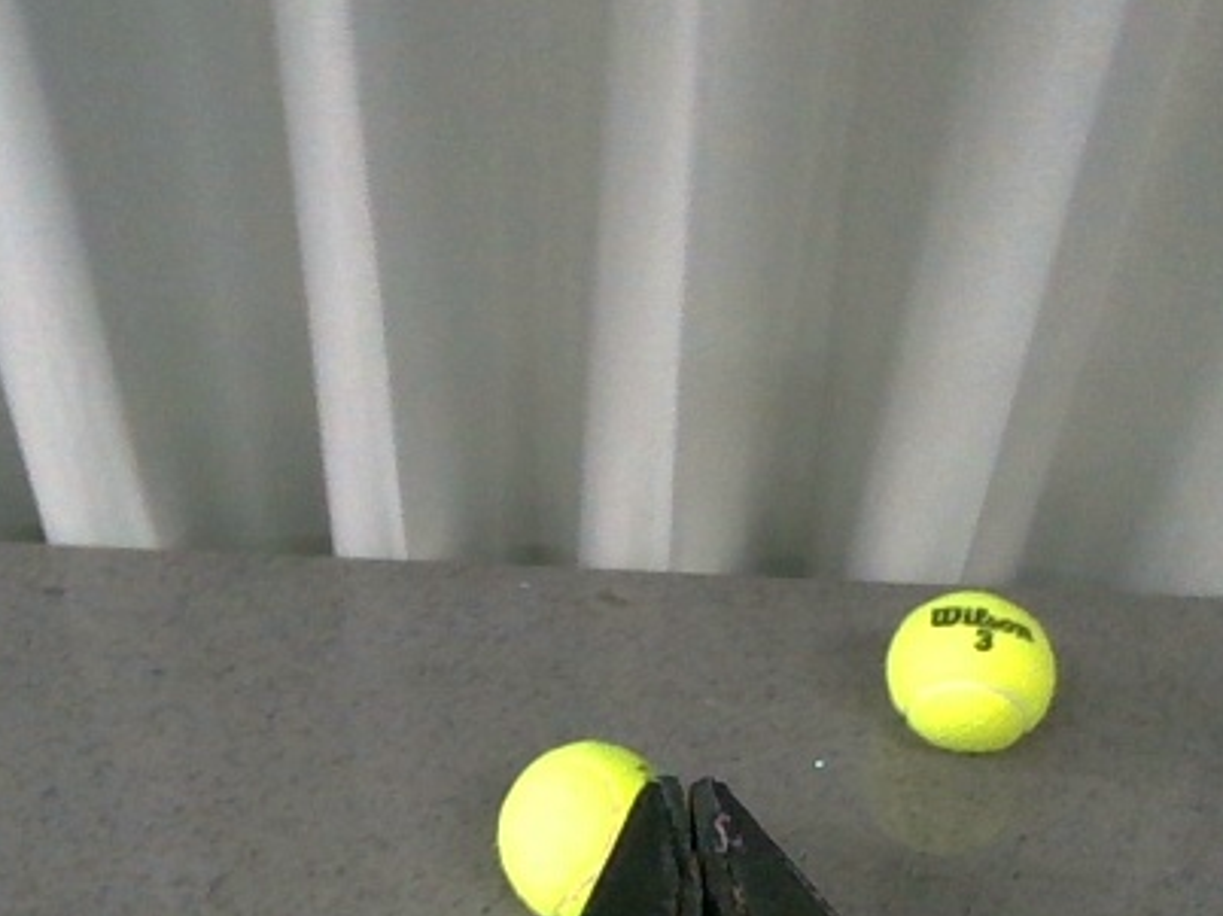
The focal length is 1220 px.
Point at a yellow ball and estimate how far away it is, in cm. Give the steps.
Pixel: (972, 667)
Opposite edges: (886, 672), (1054, 672)
Apparent size = 1054 - 886 = 168 px
Real size ≈ 6.8 cm
Depth = focal length * real size / apparent size = 1220 * 6.8 / 168 = 49.4 cm
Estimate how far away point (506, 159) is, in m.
0.54
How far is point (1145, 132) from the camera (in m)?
0.51
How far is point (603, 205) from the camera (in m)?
0.54
